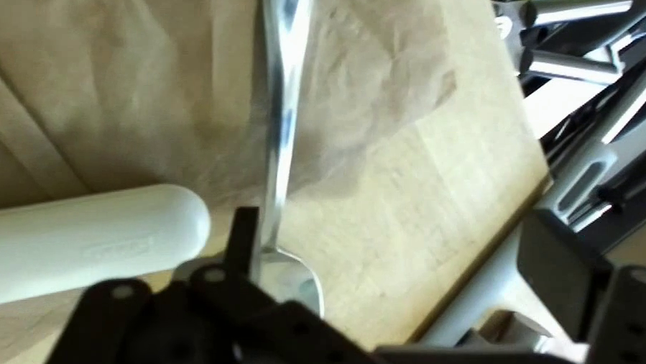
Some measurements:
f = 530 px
Q1. Does the spot at pixel x=312, y=236 lie farther from the camera than the spot at pixel x=282, y=49?
A1. yes

Q2. Please identify which of the spot at pixel x=469, y=52 and the spot at pixel x=180, y=296 is nearest the camera.
A2. the spot at pixel x=180, y=296

Q3. For the log: distance between the spot at pixel x=225, y=121 and the spot at pixel x=180, y=296?
A3. approximately 6.9 cm

Q4. For the spot at pixel x=594, y=20 and the spot at pixel x=235, y=20, which is farther from the camera?
A4. the spot at pixel x=594, y=20

Q5. Let me know the depth of the spot at pixel x=225, y=121.
A5. approximately 16.9 cm

